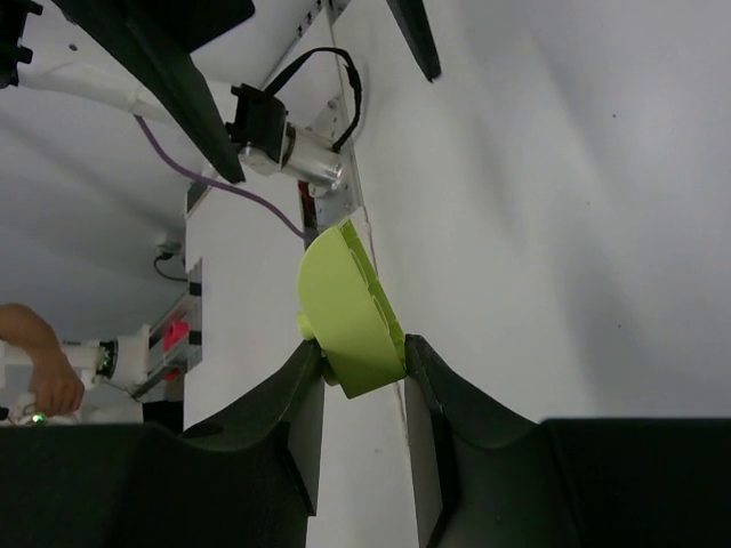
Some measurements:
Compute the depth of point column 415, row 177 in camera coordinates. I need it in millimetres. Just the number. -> 508
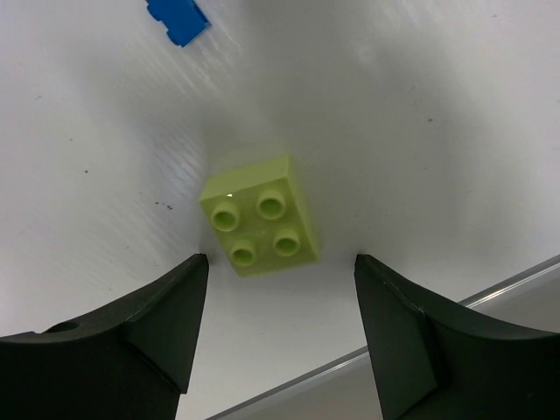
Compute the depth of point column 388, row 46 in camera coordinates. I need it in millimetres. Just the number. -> 104
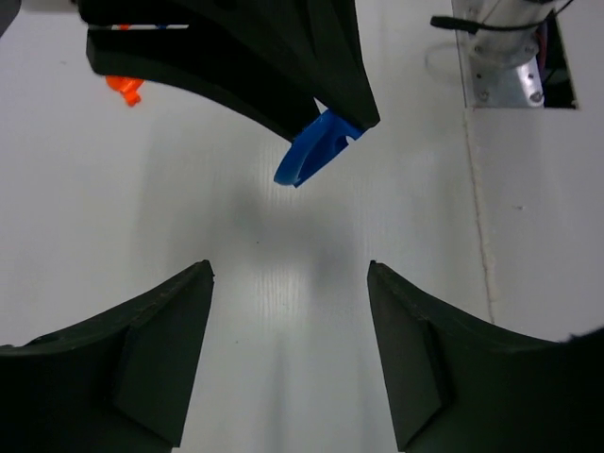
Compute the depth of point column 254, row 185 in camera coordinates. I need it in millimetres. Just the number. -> 396
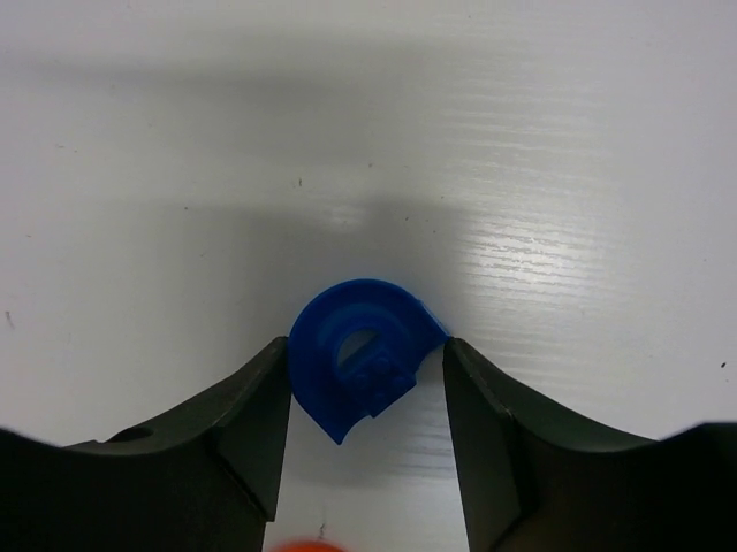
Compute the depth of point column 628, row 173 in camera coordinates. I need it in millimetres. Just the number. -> 143
